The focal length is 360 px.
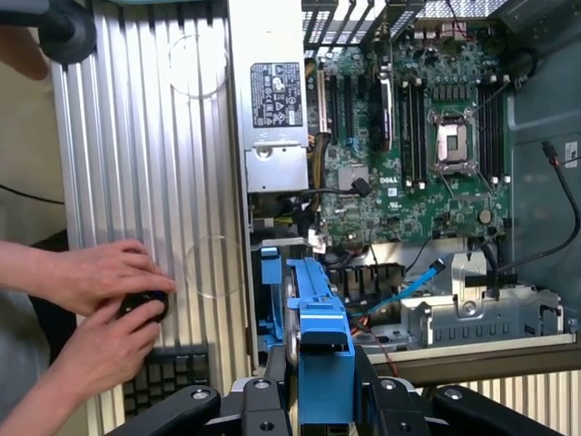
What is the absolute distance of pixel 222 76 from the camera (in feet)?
1.713

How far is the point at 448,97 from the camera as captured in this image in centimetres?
52.5

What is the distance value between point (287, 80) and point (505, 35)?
0.389 meters

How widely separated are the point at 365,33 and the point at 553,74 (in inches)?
9.75

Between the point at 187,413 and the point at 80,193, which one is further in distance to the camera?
the point at 80,193

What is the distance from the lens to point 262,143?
14.25 inches

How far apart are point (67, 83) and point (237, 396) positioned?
560 mm

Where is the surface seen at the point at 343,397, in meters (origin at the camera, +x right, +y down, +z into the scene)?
(0.017, 0.057, 0.115)

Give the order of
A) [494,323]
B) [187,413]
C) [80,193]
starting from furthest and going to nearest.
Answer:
[80,193]
[494,323]
[187,413]

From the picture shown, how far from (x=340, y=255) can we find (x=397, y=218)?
0.099 meters

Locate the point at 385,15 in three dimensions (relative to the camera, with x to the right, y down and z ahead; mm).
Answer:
(116, -250, 430)

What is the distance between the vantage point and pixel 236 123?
35.5cm

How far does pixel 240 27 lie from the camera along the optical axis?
350 mm

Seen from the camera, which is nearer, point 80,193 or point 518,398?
point 80,193

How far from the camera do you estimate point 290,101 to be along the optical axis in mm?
361

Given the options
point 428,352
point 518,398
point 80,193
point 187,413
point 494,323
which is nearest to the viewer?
point 187,413

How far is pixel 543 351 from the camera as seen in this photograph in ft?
1.327

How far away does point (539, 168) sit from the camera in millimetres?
488

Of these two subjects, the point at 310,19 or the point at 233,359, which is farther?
the point at 233,359

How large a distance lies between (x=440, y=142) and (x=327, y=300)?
1.538 ft

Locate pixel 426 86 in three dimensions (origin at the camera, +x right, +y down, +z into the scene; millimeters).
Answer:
(198, -197, 516)

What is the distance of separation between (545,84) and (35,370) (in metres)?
0.834

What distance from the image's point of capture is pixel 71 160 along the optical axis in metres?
0.508
